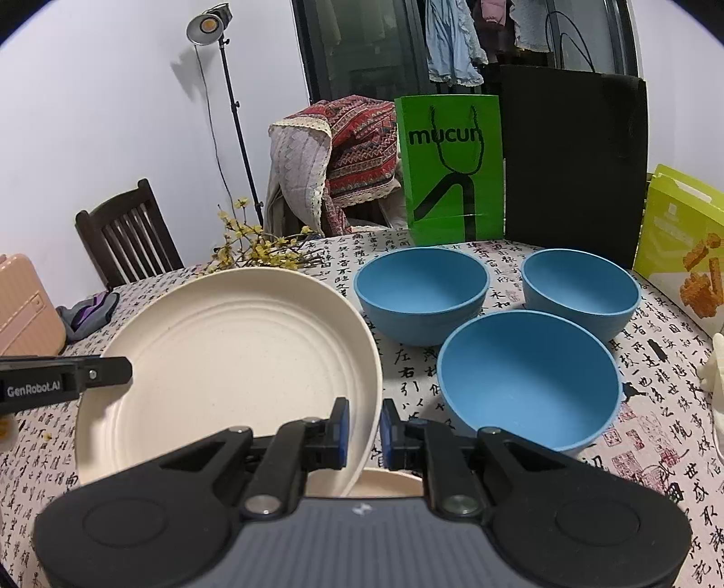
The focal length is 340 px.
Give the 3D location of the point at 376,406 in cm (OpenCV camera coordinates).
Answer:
(0.5, 3.4, 14.2)

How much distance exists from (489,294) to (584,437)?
0.277m

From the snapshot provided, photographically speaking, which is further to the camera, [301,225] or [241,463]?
[301,225]

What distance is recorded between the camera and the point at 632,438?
0.231m

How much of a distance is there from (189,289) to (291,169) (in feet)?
3.102

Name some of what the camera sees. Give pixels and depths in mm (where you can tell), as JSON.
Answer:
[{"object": "green bag", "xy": [450, 167], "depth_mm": 525}, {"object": "stand", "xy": [210, 20]}]

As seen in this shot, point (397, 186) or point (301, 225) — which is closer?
point (397, 186)

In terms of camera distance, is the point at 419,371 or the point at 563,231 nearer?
the point at 419,371

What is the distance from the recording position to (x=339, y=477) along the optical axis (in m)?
0.131

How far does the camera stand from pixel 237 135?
150.7 cm

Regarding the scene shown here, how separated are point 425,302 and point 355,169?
791mm

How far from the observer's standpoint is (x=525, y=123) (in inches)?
17.67

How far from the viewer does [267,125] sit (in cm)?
157.2

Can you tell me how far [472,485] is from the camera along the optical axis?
0.200 feet

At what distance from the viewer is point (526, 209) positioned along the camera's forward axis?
0.541 m

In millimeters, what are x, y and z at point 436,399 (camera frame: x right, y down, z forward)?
(72, 72, 323)

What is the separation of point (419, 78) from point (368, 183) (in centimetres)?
118.3

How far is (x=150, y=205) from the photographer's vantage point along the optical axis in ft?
3.486
